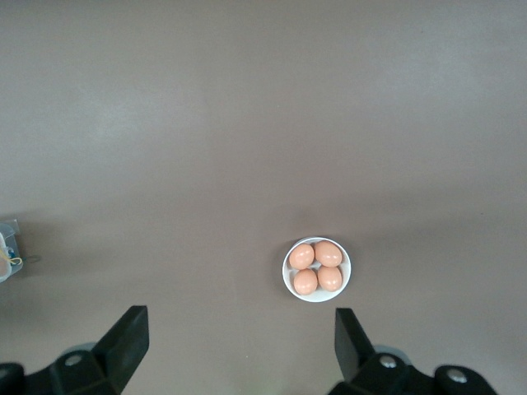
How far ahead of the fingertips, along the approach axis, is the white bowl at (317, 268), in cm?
39.2

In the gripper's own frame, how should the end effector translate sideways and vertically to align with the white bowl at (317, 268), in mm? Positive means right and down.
107, 111

